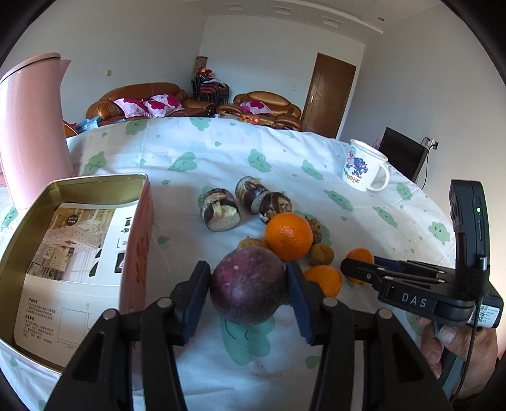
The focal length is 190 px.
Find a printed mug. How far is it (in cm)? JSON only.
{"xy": [364, 162], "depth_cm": 34.4}
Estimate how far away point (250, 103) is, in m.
3.092
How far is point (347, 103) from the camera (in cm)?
329.9
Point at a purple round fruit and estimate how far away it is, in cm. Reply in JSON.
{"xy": [248, 289], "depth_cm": 9.5}
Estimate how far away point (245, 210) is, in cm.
24.5
